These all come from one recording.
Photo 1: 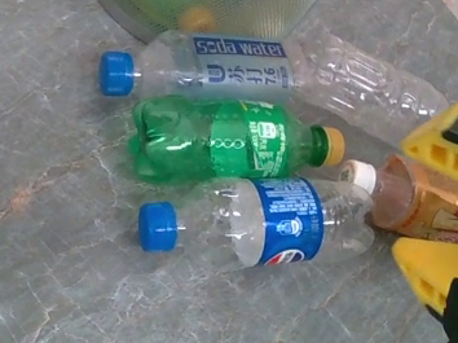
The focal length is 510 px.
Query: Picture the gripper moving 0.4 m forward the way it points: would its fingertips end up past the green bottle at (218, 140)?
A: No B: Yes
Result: B
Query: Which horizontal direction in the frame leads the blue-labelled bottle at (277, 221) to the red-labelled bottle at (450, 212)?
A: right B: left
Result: A
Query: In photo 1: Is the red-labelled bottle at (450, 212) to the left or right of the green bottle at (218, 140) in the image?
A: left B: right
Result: B
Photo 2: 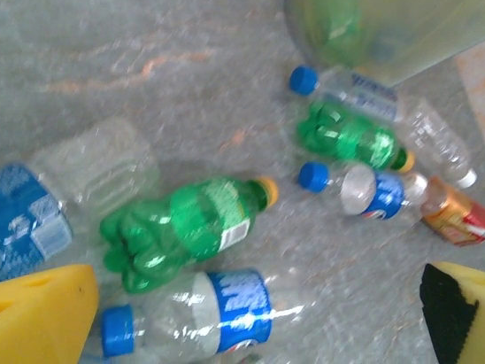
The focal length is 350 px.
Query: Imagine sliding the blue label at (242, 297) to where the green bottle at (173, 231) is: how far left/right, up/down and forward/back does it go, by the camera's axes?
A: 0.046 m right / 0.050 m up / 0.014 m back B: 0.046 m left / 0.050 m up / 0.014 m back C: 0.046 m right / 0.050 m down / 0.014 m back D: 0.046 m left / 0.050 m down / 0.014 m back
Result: B
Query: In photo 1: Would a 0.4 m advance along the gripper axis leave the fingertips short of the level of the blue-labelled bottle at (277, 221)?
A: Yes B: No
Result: B
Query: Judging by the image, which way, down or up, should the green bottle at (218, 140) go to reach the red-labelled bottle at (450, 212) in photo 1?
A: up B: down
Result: B
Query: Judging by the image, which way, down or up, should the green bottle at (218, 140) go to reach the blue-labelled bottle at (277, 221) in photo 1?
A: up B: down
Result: B
